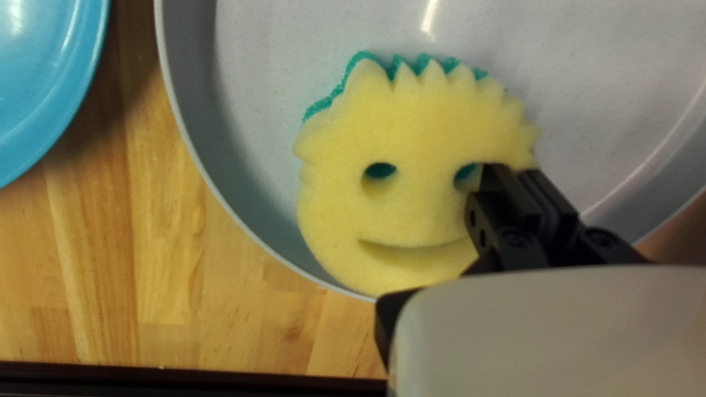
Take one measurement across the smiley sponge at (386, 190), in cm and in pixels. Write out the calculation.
Physical span ≈ 9.4 cm
Edges: (332, 275), (467, 67)
Span in the image = √((467 − 332)² + (275 − 67)²) = 248 px
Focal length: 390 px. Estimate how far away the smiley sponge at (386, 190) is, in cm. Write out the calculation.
Depth = focal length × physical span / span in the image = 390 × 9.4 / 248 = 14.8 cm
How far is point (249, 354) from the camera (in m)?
0.252
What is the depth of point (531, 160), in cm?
14.6
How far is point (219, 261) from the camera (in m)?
0.211
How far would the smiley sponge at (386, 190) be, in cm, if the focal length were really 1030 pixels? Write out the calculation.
Depth = focal length × physical span / span in the image = 1030 × 9.4 / 248 = 39.0 cm
